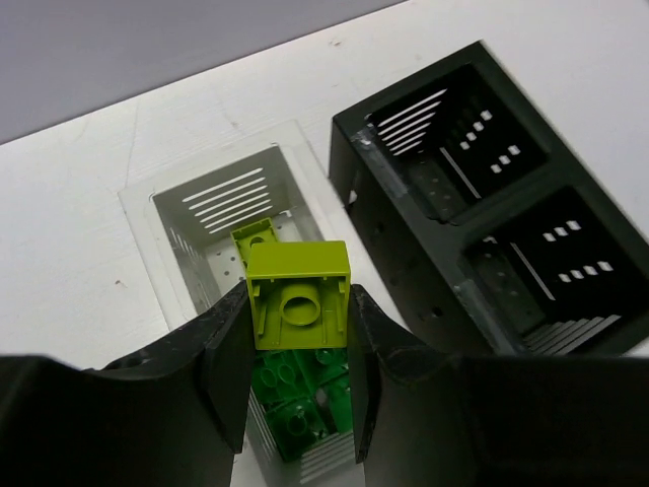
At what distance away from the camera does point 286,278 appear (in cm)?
12.9

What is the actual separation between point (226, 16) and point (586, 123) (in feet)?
1.14

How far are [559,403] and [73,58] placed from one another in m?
0.40

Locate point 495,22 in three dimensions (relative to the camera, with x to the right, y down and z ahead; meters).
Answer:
(0.184, -0.231, 0.406)

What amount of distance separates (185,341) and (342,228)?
133mm

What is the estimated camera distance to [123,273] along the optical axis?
335 millimetres

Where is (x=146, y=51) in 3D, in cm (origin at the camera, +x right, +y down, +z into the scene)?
(-14.7, -16.9, 34.0)

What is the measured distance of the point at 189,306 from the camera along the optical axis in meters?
0.20

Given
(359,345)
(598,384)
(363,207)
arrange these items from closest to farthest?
(598,384), (359,345), (363,207)

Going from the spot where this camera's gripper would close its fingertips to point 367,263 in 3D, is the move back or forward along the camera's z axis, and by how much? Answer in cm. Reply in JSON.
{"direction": "forward", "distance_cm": 5.7}

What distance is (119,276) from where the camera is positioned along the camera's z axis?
1.097ft

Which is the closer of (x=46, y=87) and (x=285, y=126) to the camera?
(x=285, y=126)

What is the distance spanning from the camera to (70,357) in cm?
31.7

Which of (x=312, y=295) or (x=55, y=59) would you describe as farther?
(x=55, y=59)

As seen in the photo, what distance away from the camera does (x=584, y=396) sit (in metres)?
0.03

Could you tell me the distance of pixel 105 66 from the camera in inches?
13.28

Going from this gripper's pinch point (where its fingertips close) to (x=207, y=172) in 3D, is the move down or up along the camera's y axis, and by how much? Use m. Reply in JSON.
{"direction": "up", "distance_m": 0.057}

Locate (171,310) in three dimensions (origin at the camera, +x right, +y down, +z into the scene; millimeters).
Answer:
(-73, 32, 199)

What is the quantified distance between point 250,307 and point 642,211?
388mm

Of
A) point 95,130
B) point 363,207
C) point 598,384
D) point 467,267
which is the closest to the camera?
point 598,384

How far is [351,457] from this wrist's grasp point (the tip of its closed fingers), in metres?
0.11

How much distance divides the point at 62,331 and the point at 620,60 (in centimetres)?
57.7

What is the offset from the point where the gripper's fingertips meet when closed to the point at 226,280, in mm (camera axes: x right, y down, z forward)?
(-64, 9, 159)

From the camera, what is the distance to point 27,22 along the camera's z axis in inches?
11.05

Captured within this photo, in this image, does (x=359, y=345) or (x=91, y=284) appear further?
(x=91, y=284)

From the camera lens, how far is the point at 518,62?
393 mm

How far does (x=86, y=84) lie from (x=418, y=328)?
347mm
